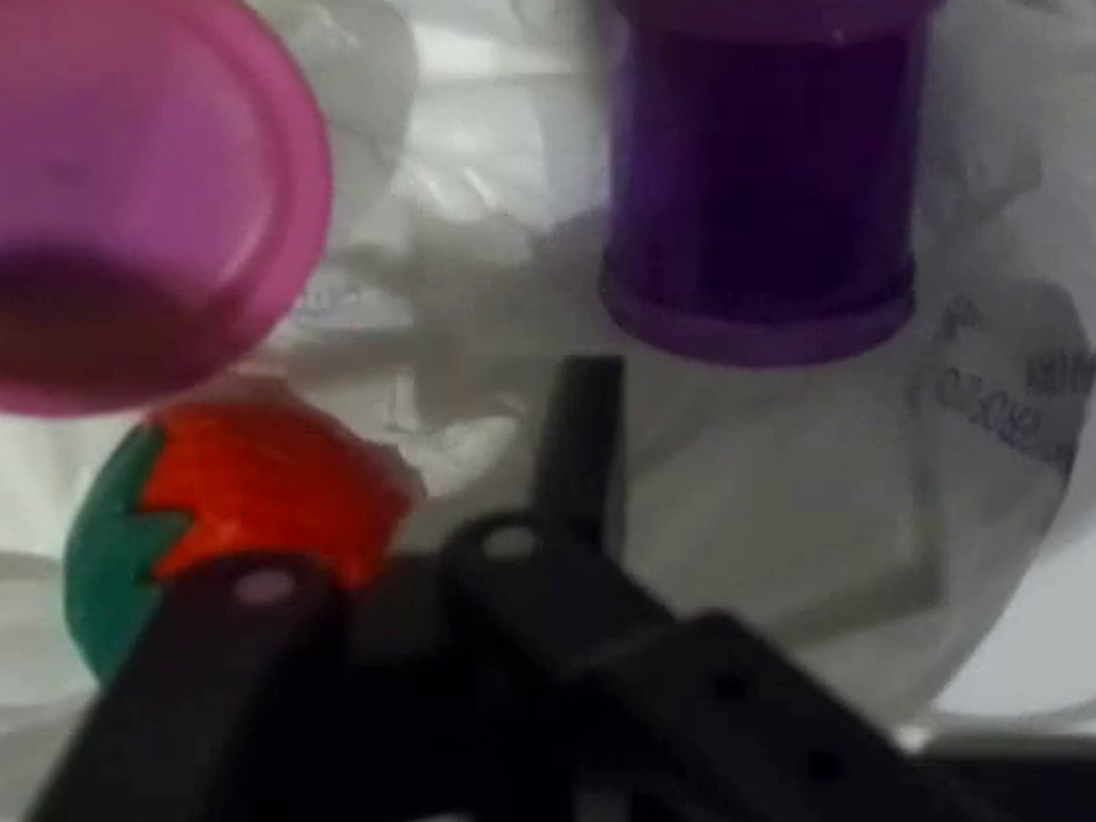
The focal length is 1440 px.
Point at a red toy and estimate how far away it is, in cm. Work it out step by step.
Position in the image: (275, 467)
Opposite edges: (65, 571), (384, 451)
Span in the image = √((384 − 65)² + (571 − 451)²) = 341 px
Real span ≈ 4.7 cm
Depth = focal length × real span / span in the image = 1440 × 4.7 / 341 = 19.8 cm
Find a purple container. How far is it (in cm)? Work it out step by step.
Position in the image: (765, 134)
Opposite edges: (615, 111), (921, 125)
Span in the image = √((921 − 615)² + (125 − 111)²) = 306 px
Real span ≈ 4.1 cm
Depth = focal length × real span / span in the image = 1440 × 4.1 / 306 = 19.3 cm
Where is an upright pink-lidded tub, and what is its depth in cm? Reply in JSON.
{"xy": [61, 177], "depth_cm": 14.7}
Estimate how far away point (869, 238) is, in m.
0.198
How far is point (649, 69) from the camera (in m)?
0.189
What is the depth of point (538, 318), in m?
0.223
